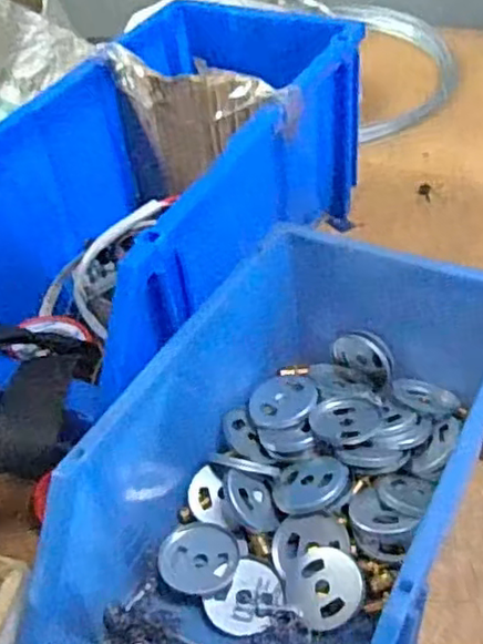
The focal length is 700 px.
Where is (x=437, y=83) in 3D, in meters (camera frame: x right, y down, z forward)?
(0.270, -0.319, 1.001)

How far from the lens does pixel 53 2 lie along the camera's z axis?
1.441 m

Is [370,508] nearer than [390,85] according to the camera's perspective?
Yes

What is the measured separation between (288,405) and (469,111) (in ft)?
1.956

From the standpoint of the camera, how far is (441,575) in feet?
1.427

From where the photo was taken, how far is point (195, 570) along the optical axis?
437mm

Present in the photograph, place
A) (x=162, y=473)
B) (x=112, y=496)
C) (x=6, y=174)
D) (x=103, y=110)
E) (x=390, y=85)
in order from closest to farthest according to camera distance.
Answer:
1. (x=112, y=496)
2. (x=162, y=473)
3. (x=6, y=174)
4. (x=103, y=110)
5. (x=390, y=85)

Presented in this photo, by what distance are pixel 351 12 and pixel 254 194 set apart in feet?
2.255

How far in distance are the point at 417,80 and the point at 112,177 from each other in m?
0.520

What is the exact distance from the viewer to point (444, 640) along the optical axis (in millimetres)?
398

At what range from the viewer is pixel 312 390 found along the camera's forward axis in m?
0.523

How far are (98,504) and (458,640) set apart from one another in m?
0.232

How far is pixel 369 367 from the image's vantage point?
0.554m

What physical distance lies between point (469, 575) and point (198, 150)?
16.22 inches

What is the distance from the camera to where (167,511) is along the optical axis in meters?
0.468

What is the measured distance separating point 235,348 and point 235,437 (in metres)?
0.064

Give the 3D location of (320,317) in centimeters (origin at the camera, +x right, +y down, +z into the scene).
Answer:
(6.3, -0.2, 55.3)

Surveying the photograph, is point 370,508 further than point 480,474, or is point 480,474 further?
point 480,474

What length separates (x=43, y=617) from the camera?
0.371 meters

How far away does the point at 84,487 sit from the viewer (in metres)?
0.381

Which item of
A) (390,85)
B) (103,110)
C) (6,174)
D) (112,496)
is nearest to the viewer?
(112,496)

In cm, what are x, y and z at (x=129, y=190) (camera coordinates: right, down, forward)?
(-10.5, -12.1, 71.1)
